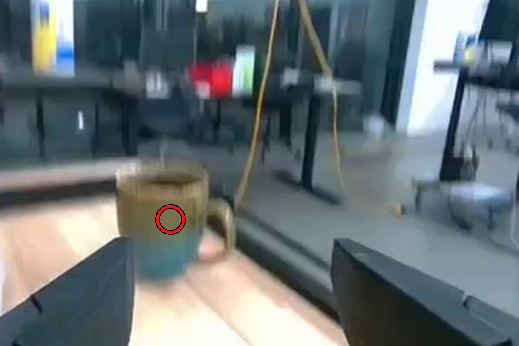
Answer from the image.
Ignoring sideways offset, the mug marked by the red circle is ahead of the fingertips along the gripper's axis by 13.1 inches.
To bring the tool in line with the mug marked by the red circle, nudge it left.
